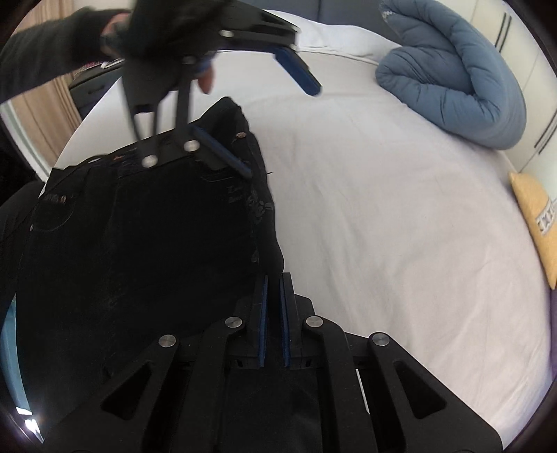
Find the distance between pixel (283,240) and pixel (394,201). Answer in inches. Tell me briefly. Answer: Approximately 6.8 inches.
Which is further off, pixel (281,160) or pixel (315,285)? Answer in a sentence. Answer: My answer is pixel (281,160).
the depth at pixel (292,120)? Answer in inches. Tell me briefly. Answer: About 13.4 inches.
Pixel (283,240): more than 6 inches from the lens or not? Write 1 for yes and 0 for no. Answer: 1
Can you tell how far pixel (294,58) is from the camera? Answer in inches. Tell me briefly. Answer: 5.5 inches, roughly.
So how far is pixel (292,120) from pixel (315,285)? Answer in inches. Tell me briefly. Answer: 10.9 inches or so.
